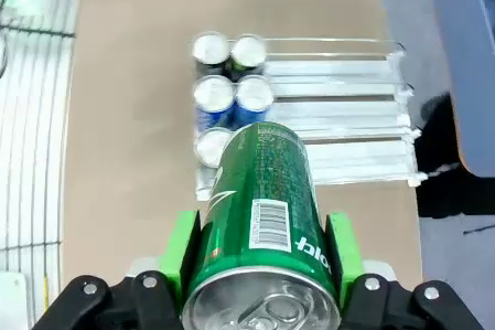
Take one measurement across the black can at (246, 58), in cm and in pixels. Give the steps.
Real size ≈ 5.0 cm
Edges: (230, 58), (266, 58)
Size in pixels = 266 - 230 = 36 px
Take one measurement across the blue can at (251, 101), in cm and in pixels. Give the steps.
Real size ≈ 4.8 cm
Edges: (236, 101), (272, 101)
Size in pixels = 272 - 236 = 36 px
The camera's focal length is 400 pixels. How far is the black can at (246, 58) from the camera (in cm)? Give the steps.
Depth = focal length · real size / size in pixels = 400 · 5.0 / 36 = 55.6 cm
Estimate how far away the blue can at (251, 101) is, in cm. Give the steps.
Depth = focal length · real size / size in pixels = 400 · 4.8 / 36 = 53.3 cm
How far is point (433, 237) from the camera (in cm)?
159.4
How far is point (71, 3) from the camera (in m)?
0.829
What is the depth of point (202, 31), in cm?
69.3
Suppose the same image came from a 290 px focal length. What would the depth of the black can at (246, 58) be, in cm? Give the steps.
Depth = focal length · real size / size in pixels = 290 · 5.0 / 36 = 40.3 cm
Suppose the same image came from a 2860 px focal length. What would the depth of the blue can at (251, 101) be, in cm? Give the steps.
Depth = focal length · real size / size in pixels = 2860 · 4.8 / 36 = 381.3 cm
